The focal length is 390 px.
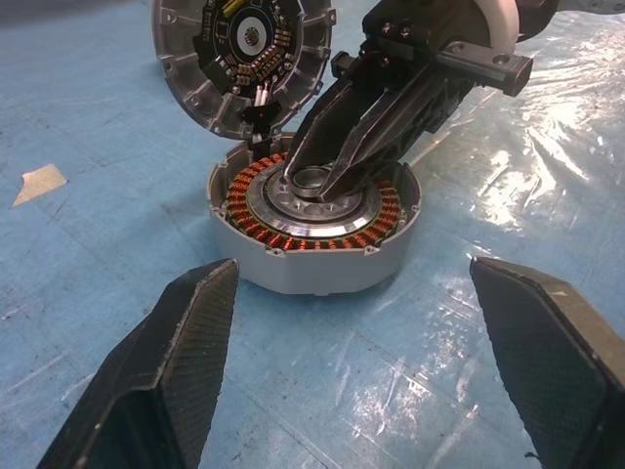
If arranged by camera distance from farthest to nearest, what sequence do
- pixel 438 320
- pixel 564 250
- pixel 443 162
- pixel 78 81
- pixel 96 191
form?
pixel 78 81, pixel 443 162, pixel 96 191, pixel 564 250, pixel 438 320

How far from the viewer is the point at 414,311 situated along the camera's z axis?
159 millimetres

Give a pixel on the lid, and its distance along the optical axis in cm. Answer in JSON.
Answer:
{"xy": [244, 53], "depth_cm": 17.0}

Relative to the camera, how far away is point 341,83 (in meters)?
0.181

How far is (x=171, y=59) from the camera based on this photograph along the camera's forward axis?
5.72 inches

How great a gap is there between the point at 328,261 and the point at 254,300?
4.2cm

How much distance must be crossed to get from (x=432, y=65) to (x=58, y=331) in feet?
0.606

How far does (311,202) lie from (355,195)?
2.1 cm

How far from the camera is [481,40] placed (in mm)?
161

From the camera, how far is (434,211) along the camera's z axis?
0.206 metres

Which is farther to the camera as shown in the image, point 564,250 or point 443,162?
point 443,162

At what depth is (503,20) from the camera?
15.6cm

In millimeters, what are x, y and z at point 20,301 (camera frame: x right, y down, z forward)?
(-123, 27, 159)

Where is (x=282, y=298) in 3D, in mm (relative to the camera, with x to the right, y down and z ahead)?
(-13, 26, 163)

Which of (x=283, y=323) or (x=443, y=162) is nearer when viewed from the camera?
(x=283, y=323)

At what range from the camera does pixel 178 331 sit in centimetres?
6.8

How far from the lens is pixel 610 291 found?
0.560 ft

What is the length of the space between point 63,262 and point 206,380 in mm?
136

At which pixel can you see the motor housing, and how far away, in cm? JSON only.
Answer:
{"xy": [314, 230], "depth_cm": 15.4}
